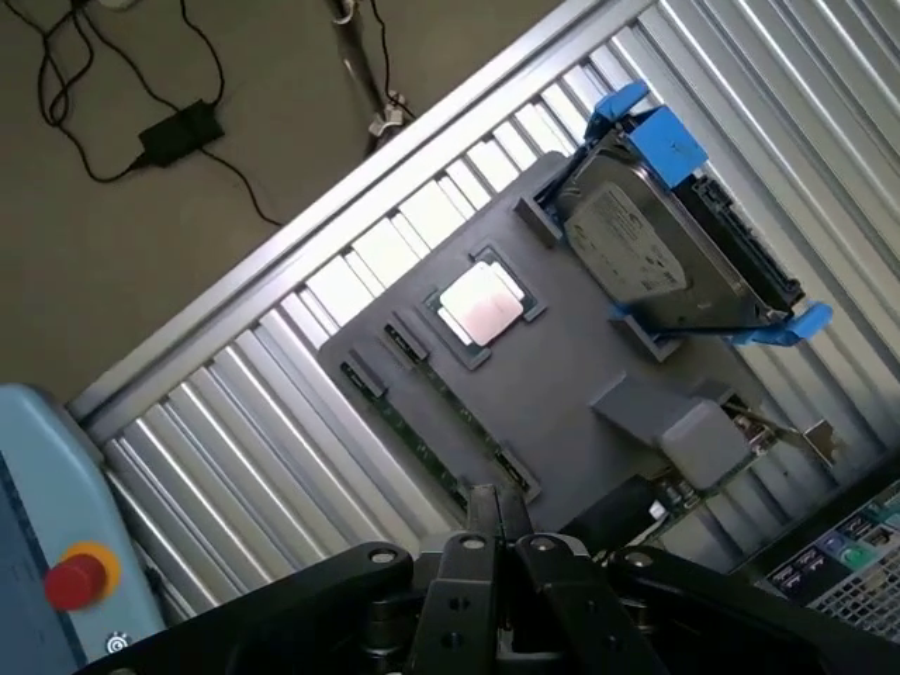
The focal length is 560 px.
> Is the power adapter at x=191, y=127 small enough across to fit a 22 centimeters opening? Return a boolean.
true
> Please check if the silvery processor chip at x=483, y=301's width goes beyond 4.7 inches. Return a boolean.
false
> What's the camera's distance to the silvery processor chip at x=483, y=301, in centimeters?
34.5 centimeters
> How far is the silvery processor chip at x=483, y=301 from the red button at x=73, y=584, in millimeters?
289 millimeters
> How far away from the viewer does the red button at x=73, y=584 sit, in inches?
12.3 inches
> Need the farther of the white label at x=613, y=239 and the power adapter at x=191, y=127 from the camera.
the power adapter
